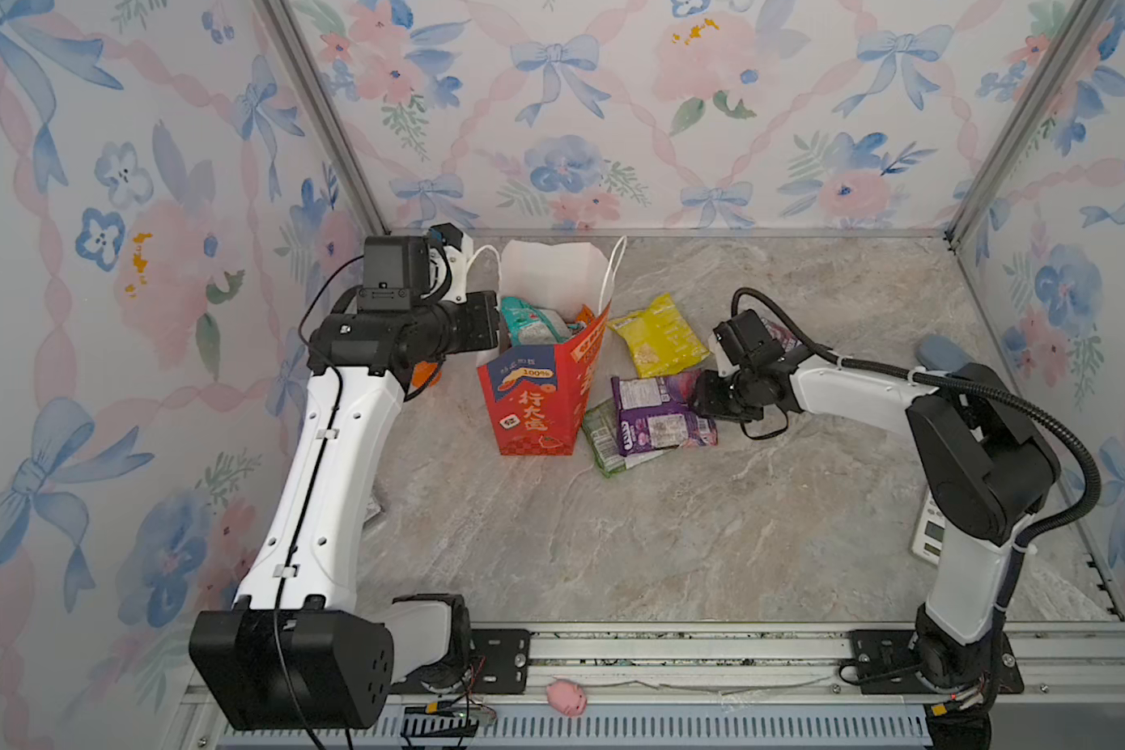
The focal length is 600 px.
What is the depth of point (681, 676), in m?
0.75
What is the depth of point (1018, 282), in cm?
108.4
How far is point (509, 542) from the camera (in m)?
0.85
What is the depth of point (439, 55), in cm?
97.8
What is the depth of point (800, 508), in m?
0.88
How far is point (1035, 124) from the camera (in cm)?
103.2
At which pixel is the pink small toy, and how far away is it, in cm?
(570, 698), 71.2 cm
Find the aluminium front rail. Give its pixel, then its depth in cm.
(779, 685), 73.8 cm
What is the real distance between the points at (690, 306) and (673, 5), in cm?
50.5
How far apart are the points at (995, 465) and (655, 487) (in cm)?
49.7
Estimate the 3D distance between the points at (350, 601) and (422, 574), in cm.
45.1
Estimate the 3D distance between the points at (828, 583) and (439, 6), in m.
1.00
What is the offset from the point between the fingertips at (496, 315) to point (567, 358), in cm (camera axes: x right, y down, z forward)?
9.3, 5.4, -1.5
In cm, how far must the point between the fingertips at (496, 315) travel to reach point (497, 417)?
14.9
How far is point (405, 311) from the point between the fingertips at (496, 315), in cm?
21.7
